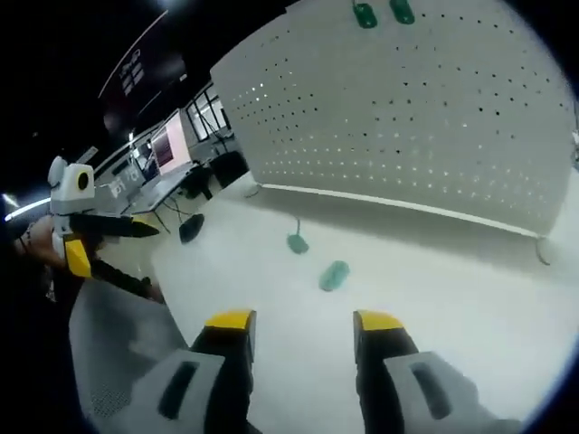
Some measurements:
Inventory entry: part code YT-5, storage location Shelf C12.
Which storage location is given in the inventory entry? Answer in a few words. Shelf C12
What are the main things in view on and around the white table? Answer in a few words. Green objects, a perforated white board, gripper fingers
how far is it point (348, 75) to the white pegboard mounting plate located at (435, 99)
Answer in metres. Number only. 0.125
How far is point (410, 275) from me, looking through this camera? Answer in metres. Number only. 0.205
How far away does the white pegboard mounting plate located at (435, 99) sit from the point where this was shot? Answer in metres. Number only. 0.160
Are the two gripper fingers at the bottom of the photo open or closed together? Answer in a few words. Open, held apart
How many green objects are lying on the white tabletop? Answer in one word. Two
